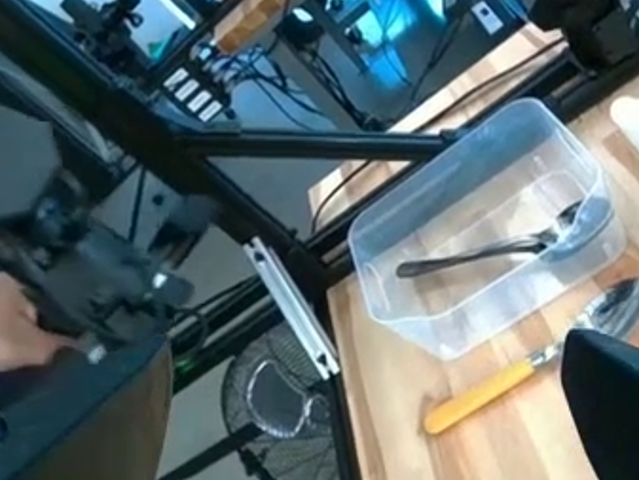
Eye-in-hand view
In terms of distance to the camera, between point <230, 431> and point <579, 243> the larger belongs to point <230, 431>.
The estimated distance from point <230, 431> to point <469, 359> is 35 inches.
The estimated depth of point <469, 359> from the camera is 19 inches.
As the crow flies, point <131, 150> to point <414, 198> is 10 inches.
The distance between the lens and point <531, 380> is 17 inches.
